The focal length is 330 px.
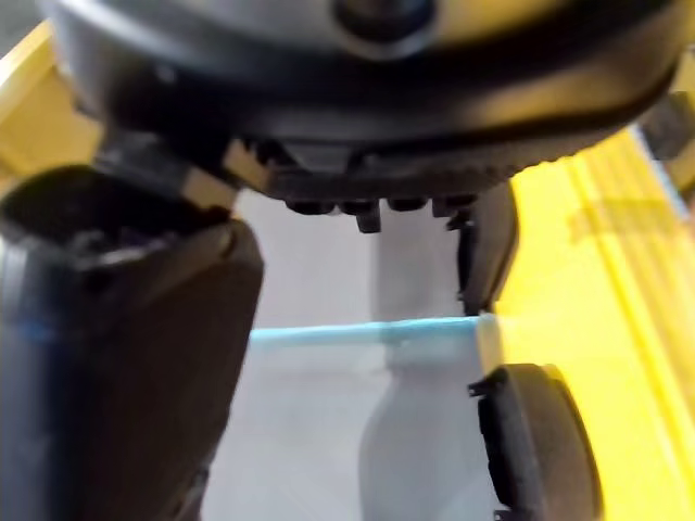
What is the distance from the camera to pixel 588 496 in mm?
197

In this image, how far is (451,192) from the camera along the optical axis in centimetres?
6.1

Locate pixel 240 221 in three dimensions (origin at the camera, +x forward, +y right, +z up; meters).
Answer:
(0.063, -0.022, 0.009)

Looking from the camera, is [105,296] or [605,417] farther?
[605,417]

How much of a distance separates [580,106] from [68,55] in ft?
0.229

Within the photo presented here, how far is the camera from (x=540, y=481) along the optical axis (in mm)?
194

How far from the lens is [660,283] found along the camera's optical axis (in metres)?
0.179

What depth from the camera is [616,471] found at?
0.621 ft

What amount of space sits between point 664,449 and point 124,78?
0.783 ft

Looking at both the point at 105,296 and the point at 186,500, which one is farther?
the point at 186,500

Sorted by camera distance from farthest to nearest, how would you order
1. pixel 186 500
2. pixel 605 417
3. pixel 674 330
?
pixel 605 417
pixel 674 330
pixel 186 500

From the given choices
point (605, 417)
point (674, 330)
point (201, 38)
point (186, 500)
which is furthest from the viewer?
point (605, 417)

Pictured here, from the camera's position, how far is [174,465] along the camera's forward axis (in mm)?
56

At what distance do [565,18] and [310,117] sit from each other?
0.108 ft

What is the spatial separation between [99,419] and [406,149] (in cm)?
5.4

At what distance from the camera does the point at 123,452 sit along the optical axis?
0.045m

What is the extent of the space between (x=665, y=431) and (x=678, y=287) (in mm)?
72

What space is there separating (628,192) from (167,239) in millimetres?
258

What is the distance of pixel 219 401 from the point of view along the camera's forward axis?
66 millimetres

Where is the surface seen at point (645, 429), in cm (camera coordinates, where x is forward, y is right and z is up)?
(16.8, 14.9, -8.4)

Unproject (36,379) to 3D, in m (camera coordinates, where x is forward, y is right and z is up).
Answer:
(0.037, -0.037, -0.013)

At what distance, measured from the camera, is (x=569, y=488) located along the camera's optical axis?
7.64 inches

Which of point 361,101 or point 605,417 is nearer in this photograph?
point 361,101
